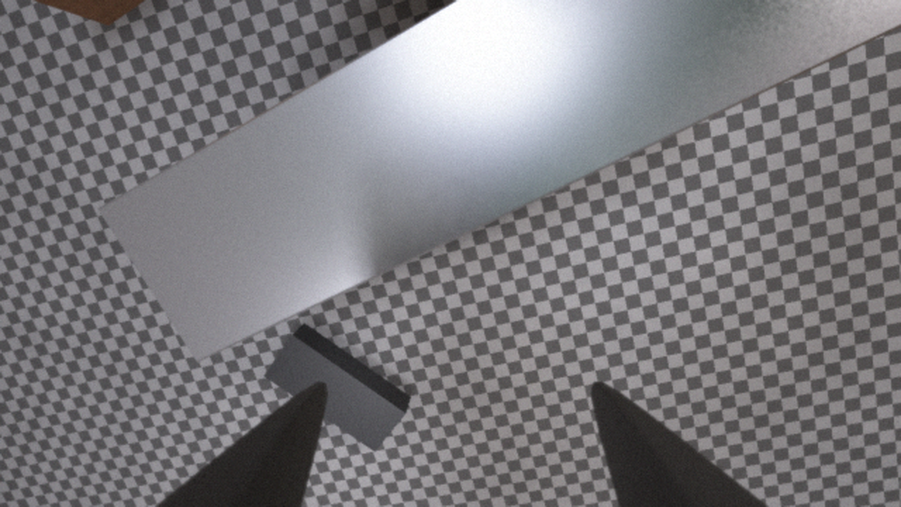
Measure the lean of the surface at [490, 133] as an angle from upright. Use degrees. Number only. 90
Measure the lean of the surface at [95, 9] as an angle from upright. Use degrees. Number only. 0
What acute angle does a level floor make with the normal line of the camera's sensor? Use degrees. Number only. 76
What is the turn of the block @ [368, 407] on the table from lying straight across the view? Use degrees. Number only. 36
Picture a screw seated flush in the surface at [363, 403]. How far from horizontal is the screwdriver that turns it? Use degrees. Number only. 90
